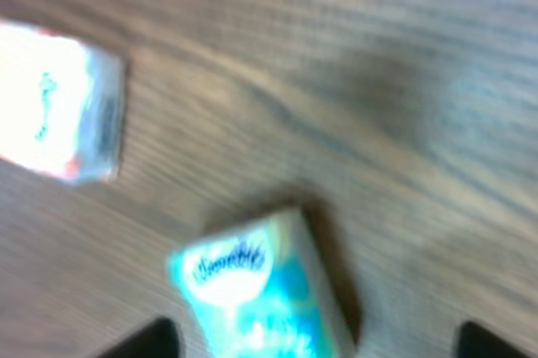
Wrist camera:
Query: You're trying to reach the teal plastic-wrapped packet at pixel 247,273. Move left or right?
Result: Left.
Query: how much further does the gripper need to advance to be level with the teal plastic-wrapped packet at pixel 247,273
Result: 35 mm.
